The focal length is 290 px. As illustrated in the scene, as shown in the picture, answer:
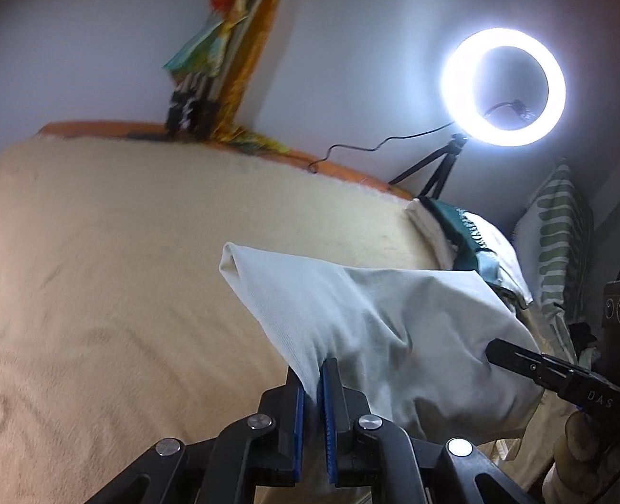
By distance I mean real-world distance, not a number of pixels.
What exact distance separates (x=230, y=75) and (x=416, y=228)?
0.420 metres

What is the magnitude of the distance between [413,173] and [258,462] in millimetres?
669

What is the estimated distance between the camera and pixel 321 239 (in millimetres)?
362

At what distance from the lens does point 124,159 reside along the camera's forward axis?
0.317 meters

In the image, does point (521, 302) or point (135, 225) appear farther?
point (521, 302)

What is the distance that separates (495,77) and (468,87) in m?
0.089

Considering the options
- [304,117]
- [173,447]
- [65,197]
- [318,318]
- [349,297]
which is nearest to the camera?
[173,447]

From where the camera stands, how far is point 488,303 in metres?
0.196

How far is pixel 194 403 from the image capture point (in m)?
0.167

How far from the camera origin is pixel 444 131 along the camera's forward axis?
0.561 m

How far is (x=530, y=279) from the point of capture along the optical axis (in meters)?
0.744

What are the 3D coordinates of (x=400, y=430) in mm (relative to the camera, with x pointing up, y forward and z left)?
(-50, 69, -26)

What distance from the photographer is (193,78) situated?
14.10 inches

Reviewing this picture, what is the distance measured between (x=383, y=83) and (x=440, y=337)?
1.578 ft

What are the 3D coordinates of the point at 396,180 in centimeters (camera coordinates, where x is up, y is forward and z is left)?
(17.0, 65.0, -20.0)

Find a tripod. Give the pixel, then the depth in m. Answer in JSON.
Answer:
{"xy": [445, 169], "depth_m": 0.567}

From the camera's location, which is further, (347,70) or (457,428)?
(347,70)

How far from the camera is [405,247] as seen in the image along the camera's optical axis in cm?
44.8

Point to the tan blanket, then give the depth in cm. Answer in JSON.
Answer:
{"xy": [89, 300], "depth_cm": 18.1}

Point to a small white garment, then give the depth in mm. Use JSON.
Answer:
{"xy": [381, 319], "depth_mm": 170}

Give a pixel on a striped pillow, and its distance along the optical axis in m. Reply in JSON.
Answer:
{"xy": [557, 233], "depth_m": 0.690}
